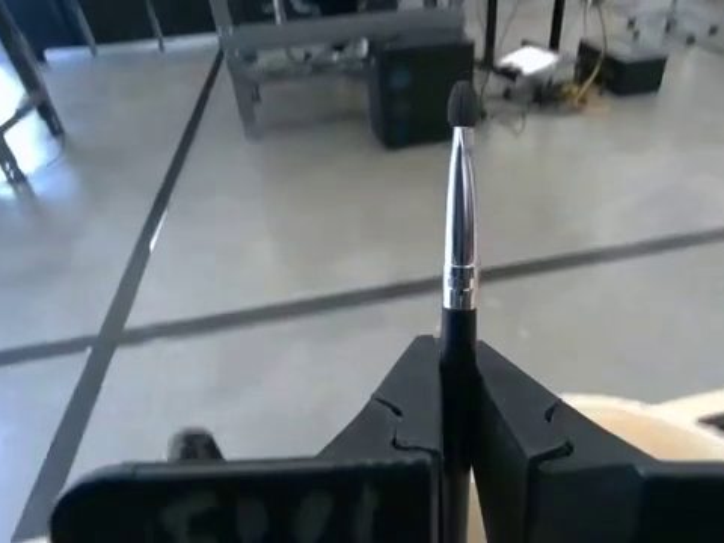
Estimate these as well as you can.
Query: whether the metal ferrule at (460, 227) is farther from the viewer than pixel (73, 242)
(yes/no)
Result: no
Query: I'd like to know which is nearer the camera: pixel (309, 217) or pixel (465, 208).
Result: pixel (465, 208)
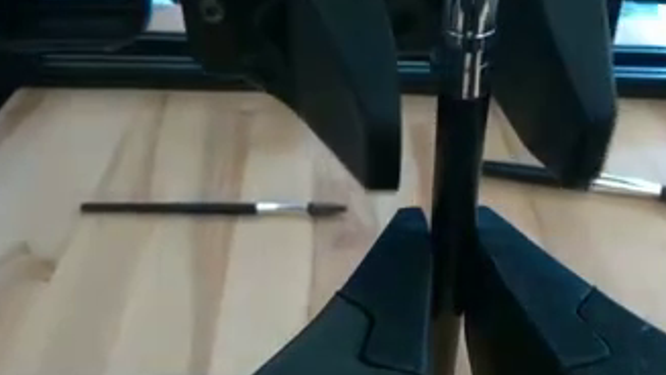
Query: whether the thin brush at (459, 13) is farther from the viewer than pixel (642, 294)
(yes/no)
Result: no
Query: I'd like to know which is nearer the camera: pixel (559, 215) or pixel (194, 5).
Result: pixel (194, 5)
